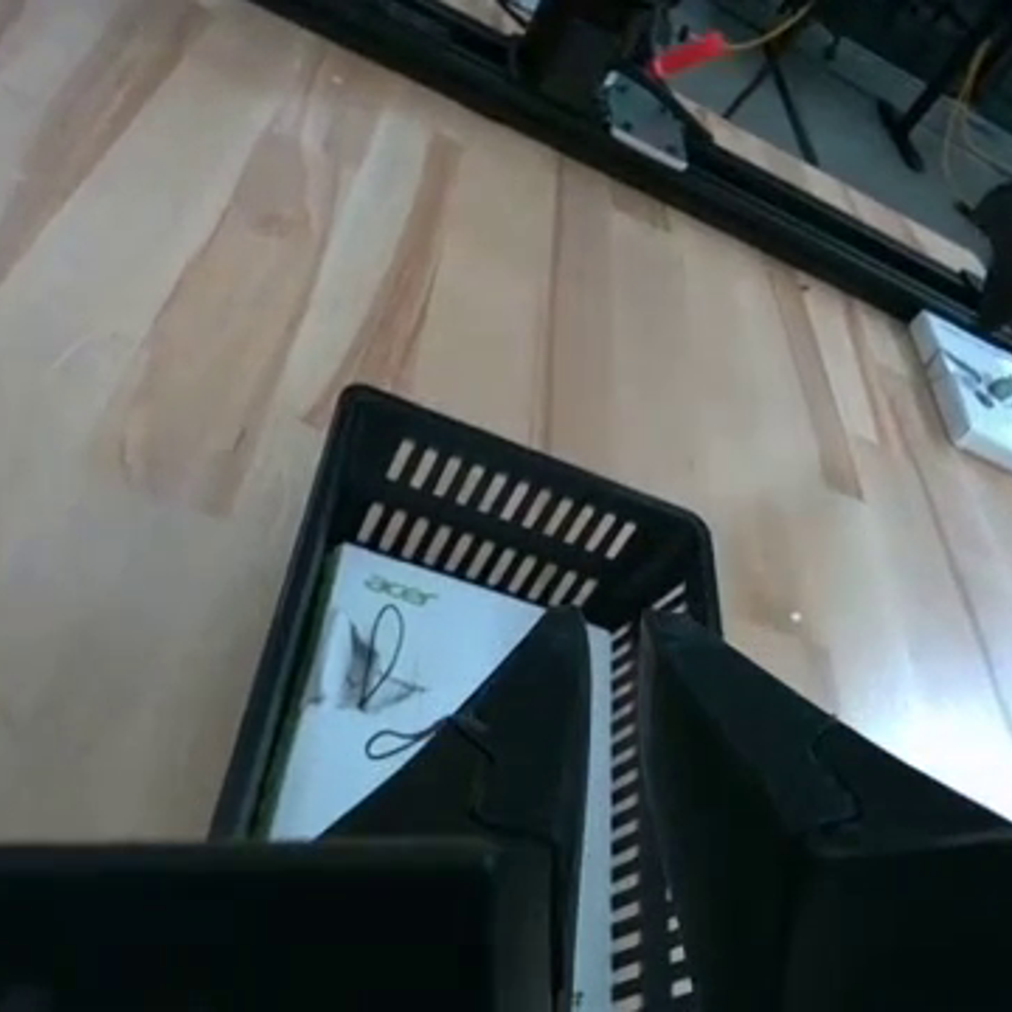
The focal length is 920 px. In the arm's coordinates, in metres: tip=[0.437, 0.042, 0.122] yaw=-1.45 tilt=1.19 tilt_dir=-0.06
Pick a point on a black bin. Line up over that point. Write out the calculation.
Black bin: at (445, 496)
Going straight down, the gripper lands at: (341, 994)
Gap right in the image ≈ 0.000 m
Gap up in the image ≈ 0.118 m
Image right, in the arm's axes = (cos(yaw), sin(yaw)) = (cos(-1.45), sin(-1.45)) = (0.121, -0.993)
Image up, in the arm's axes = (-sin(yaw), cos(yaw)) = (0.993, 0.121)
Move = gap right × image right + gap up × image up = 0.000 × (0.121, -0.993) + 0.118 × (0.993, 0.121) = (0.117, 0.014) m
Goal = tip + move = (0.437, 0.042) + (0.117, 0.014) = (0.554, 0.056) m
Length of the move = √(0.117² + 0.014²) = 0.118 m
Lined up already (within 0.02 m)? 0.118 ≥ 0.02, so no
